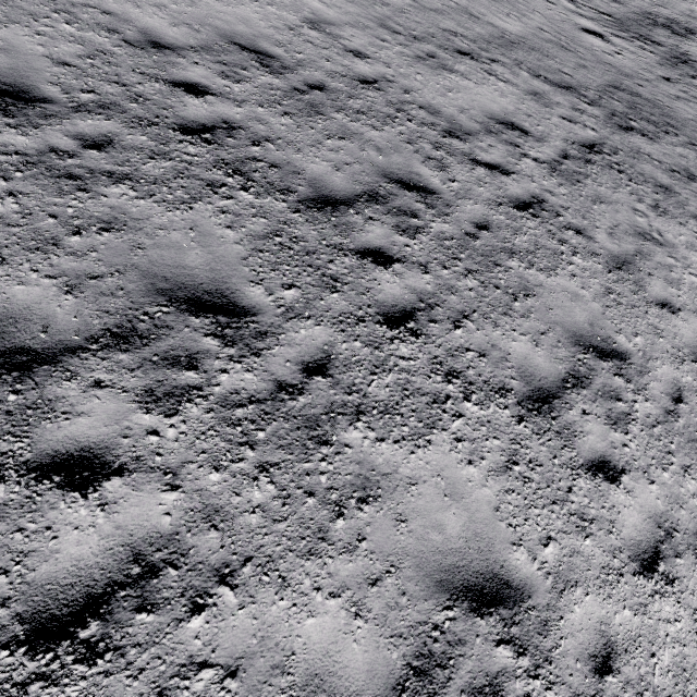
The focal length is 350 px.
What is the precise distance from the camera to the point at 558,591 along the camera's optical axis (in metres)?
3.62

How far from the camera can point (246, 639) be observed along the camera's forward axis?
271cm

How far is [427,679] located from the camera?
2.95 m

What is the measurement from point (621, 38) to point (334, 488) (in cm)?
2087

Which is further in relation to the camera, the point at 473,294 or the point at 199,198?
the point at 473,294

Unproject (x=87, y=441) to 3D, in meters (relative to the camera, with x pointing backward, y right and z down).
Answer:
(-3.01, -2.25, 0.80)

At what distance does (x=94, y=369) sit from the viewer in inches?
129

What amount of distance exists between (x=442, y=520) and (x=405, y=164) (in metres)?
5.71

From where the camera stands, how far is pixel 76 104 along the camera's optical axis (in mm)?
4742

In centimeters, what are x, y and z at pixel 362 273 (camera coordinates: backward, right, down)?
(-477, 19, -102)

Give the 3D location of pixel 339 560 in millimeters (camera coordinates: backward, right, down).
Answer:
(-3129, -83, 1902)

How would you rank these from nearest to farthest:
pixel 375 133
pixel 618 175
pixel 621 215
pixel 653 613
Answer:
pixel 653 613
pixel 375 133
pixel 621 215
pixel 618 175

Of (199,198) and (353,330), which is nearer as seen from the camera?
(353,330)

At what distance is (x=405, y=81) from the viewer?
772cm

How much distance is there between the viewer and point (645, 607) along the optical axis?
3.85 metres

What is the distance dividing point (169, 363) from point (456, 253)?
4383 mm

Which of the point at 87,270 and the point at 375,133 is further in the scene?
the point at 375,133

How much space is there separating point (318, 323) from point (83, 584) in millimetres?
3063

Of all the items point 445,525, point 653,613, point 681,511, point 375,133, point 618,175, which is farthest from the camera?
point 618,175

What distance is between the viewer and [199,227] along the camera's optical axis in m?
4.37

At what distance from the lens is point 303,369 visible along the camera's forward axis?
12.7ft

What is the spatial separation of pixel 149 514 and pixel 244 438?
95cm

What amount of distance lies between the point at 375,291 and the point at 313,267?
88 centimetres
